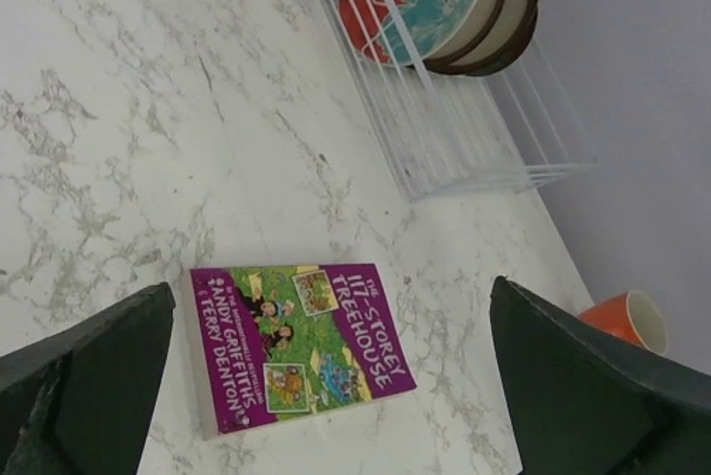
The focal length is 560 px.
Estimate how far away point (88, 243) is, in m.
0.427
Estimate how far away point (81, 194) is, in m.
0.441
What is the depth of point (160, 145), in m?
0.504
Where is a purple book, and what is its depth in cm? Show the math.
Pixel: (289, 341)
Endpoints: (281, 266), (310, 414)
Apparent size = sqrt((310 - 281)^2 + (414 - 266)^2) = 151 px
True size ≈ 12.6 cm
Distance from the camera = focal length * true size / apparent size = 560 * 12.6 / 151 = 46.7 cm
